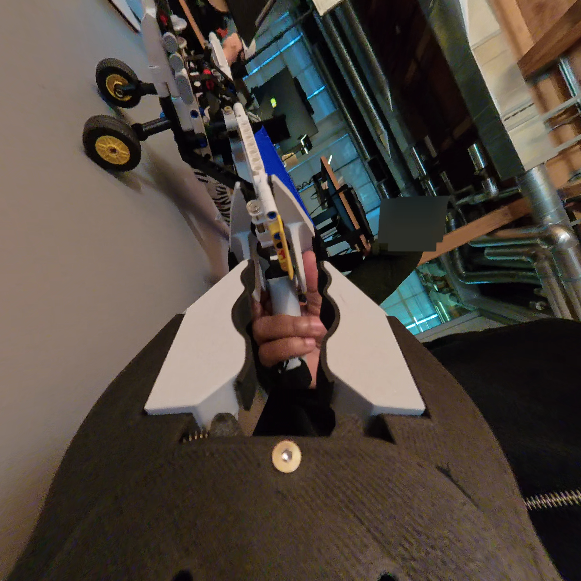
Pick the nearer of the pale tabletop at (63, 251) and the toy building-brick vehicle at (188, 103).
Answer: the pale tabletop
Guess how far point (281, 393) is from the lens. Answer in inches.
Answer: ~9.4 in
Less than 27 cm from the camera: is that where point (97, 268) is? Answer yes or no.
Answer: yes
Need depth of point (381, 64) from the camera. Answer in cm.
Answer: ~425.8 cm
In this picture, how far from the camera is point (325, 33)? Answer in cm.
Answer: ~483.5 cm
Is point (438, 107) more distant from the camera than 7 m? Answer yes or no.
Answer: no
